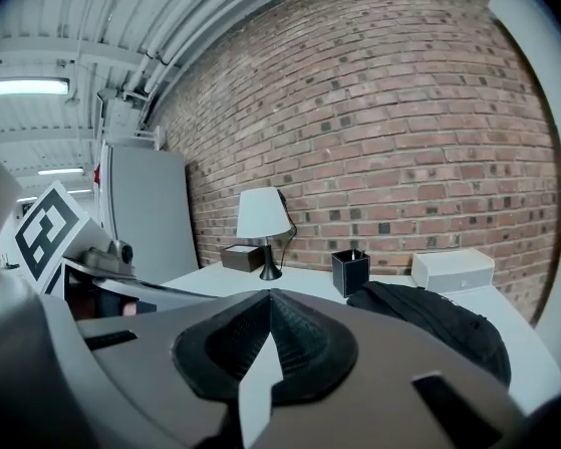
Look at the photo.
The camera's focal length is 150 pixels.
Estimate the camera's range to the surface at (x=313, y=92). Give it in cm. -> 50.3 cm
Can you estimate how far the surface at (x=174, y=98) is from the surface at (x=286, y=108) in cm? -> 145.1 cm
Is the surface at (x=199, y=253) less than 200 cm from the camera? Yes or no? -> yes
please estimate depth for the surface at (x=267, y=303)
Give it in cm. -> 10.0 cm
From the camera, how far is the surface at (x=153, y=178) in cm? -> 72.8 cm
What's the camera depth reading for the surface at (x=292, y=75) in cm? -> 52.0 cm
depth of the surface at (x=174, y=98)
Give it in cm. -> 105.3 cm
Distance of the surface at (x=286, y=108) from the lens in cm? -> 57.4 cm
